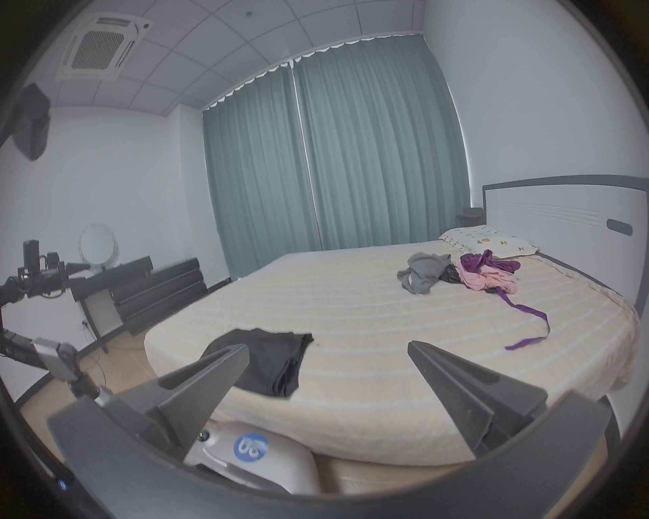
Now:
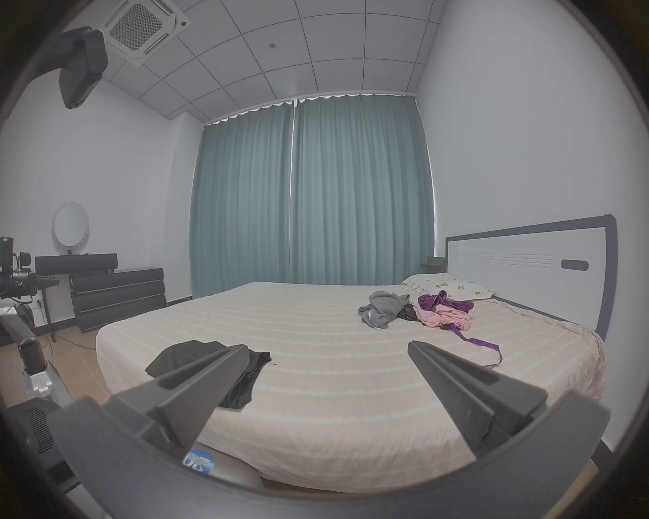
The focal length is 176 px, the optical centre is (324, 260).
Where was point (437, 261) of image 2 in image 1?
[474, 212]
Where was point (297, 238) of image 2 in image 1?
[323, 203]
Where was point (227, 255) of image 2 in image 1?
[256, 233]
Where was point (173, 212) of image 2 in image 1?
[194, 203]
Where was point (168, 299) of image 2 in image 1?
[209, 285]
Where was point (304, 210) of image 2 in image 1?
[325, 173]
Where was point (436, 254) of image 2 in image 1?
[473, 205]
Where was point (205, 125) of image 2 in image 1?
[203, 111]
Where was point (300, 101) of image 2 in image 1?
[296, 61]
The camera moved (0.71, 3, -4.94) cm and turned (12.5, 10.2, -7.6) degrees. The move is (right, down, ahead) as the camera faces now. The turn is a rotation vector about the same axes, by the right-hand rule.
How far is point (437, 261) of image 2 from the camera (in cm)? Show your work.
Same point in image 1: (474, 212)
Lens distortion: too large to triangulate
Estimated depth ≈ 168.5 cm
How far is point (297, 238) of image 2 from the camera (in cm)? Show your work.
Same point in image 1: (323, 203)
Lens distortion: small
Without the rotation = (323, 203) rotated by (-12.5, -10.2, 7.6) degrees = (297, 241)
Parallax in y = 241 − 238 = 3 px, too small to triangulate
Estimated depth ≈ 200.9 cm
